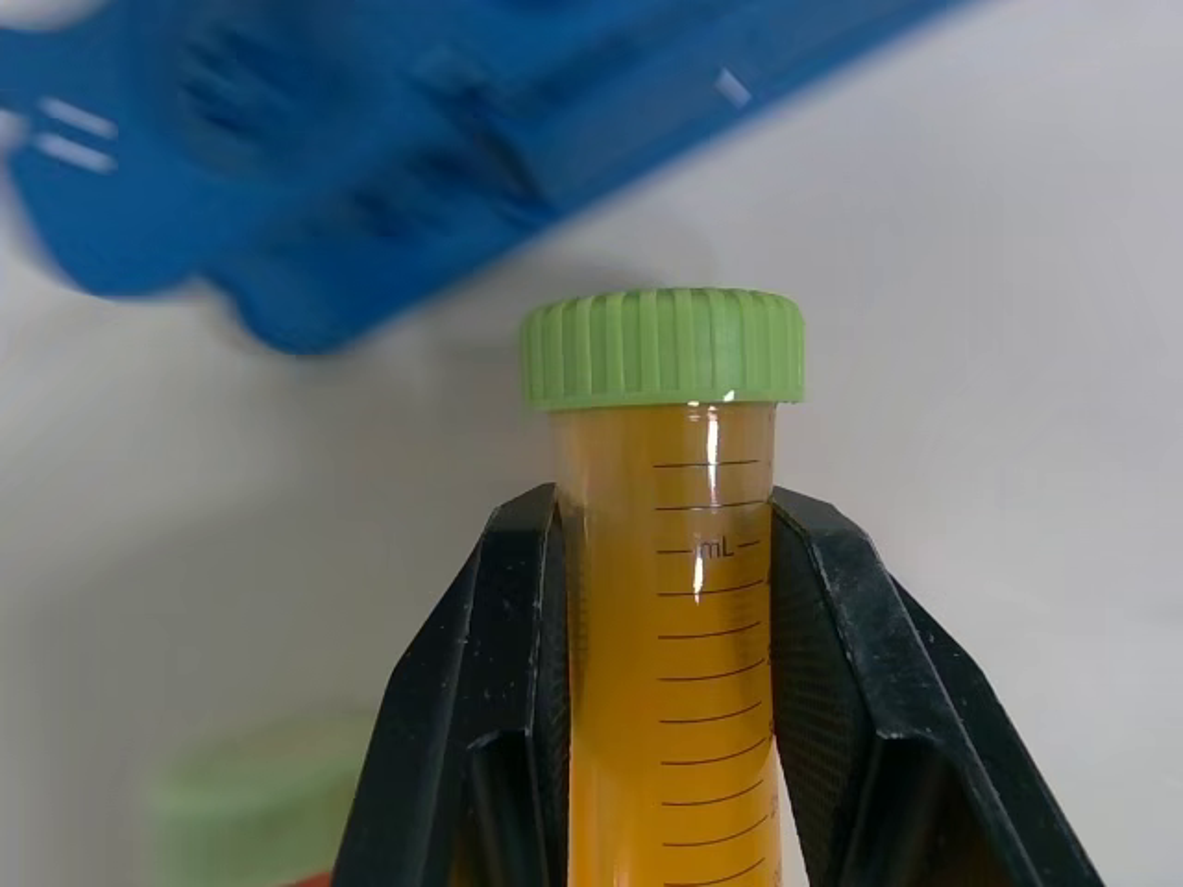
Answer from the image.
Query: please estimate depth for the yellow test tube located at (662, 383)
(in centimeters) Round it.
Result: 8
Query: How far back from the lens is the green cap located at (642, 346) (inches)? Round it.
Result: 3
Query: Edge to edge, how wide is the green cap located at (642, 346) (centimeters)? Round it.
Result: 1
